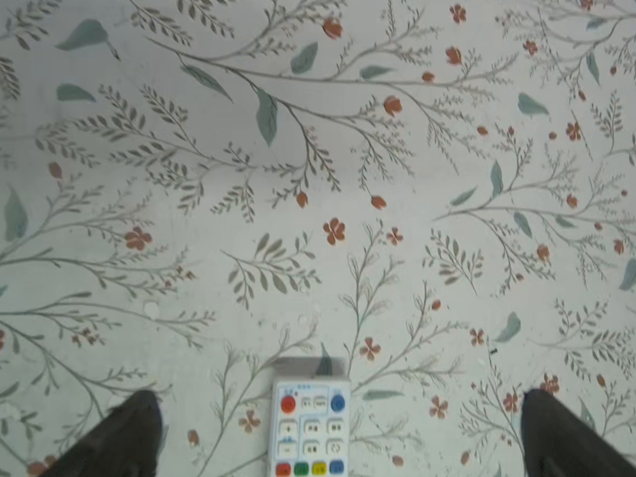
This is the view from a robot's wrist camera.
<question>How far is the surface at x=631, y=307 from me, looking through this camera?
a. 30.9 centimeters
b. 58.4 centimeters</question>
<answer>a. 30.9 centimeters</answer>
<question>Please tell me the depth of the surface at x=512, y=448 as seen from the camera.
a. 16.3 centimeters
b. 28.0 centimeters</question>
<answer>b. 28.0 centimeters</answer>
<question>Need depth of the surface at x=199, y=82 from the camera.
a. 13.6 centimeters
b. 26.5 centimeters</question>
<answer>b. 26.5 centimeters</answer>
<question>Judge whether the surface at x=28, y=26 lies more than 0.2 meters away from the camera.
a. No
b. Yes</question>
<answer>b. Yes</answer>
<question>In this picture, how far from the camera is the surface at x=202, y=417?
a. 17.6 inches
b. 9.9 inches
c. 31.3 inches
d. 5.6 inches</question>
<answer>b. 9.9 inches</answer>
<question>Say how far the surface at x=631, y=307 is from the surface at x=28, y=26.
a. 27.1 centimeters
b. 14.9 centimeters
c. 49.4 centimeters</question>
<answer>c. 49.4 centimeters</answer>
